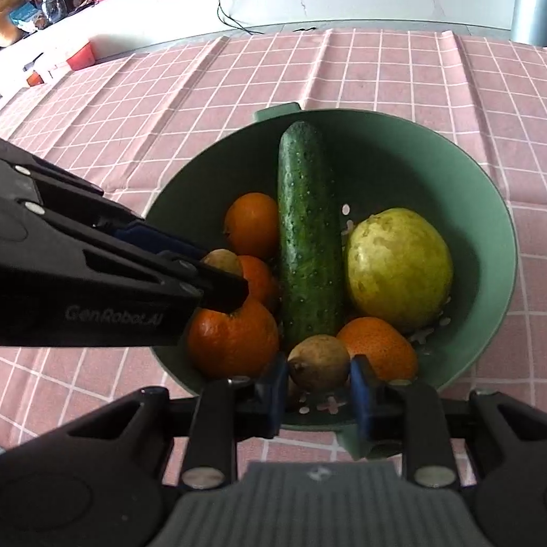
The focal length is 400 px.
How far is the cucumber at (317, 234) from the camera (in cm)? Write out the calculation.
True size: about 3.4 cm
Edges: (280, 236), (340, 233)
Apparent size = sqrt((340 - 280)^2 + (236 - 233)^2) = 60 px
Depth = focal length * true size / apparent size = 400 * 3.4 / 60 = 22.7 cm
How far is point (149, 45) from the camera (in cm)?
158.5
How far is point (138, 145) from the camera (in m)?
0.383
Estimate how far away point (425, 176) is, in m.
0.235
